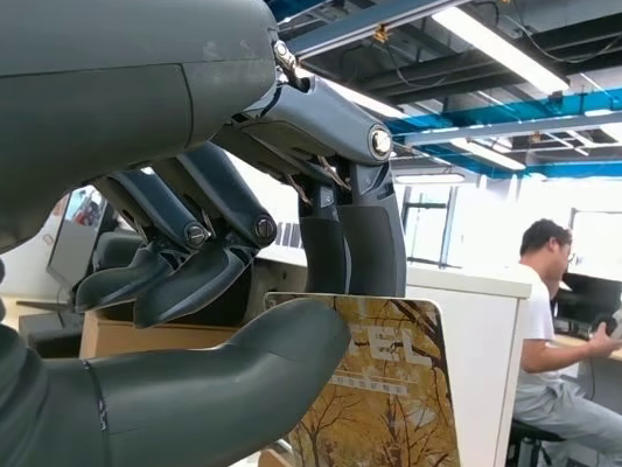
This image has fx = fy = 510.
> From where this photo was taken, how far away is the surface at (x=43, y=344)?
Approximately 84.5 centimeters.
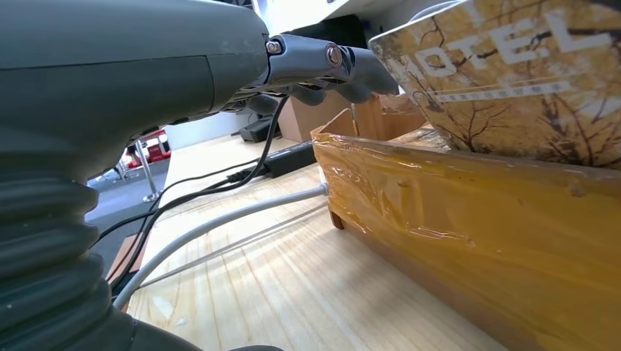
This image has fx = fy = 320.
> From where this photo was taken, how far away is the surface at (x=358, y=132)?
Approximately 20.1 centimeters.
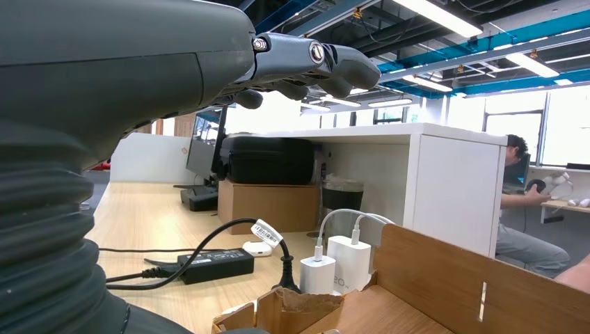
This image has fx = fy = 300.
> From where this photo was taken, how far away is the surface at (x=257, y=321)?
Approximately 21.5 centimeters.
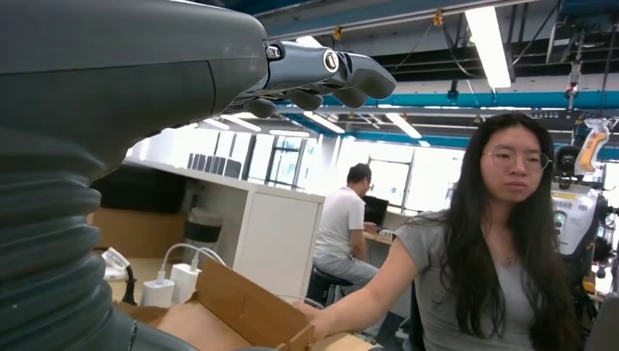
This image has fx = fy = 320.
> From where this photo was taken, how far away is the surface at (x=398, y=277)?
Approximately 69.4 centimeters.
